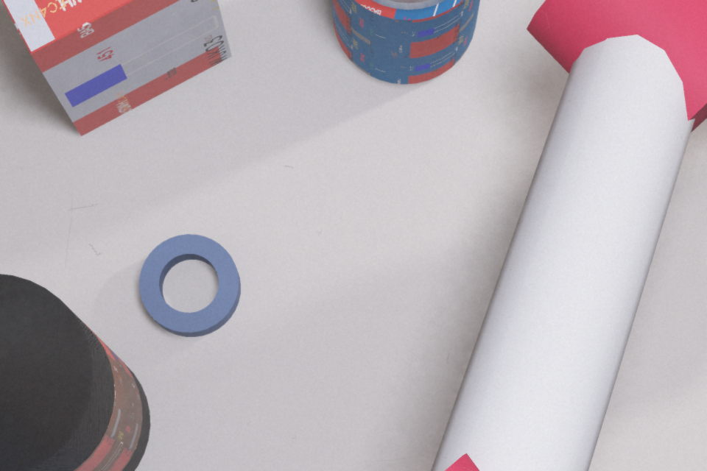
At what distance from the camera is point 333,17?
1117 millimetres

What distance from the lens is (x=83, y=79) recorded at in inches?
41.01

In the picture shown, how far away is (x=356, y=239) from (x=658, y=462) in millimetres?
202

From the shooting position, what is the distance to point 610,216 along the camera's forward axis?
2.749 ft

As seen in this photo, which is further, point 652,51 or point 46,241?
point 46,241

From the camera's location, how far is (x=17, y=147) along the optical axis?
1132 millimetres

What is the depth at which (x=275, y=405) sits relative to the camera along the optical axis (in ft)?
3.62

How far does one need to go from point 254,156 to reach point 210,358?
114 millimetres

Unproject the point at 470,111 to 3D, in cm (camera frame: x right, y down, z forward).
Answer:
(6.4, -6.9, 113.3)

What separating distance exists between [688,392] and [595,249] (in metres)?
0.30

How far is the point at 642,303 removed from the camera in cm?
111.3

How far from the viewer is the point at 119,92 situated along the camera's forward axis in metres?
1.09

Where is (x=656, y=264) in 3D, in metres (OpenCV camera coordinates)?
(0.165, 0.016, 1.117)

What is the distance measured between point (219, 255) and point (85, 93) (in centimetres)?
11.3

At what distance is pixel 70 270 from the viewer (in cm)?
111.9

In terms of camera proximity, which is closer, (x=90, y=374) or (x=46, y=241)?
(x=90, y=374)

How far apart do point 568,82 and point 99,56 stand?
251 millimetres

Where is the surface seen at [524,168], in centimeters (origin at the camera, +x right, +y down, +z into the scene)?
(9.4, -3.7, 112.7)

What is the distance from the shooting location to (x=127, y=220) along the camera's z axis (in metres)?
1.12

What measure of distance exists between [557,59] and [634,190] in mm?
97
